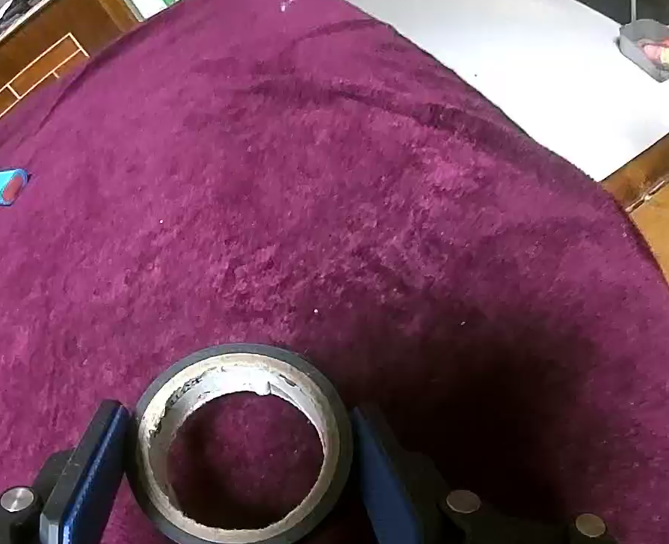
From the purple cloth @ (281,193) to the surface at (347,191) it is 3.3 cm.
When the surface at (146,539) and the purple cloth @ (281,193) are compared by camera distance, the farther is the purple cloth @ (281,193).
Of the surface at (347,191) and the surface at (418,307), the more distant from the viewpoint is the surface at (347,191).
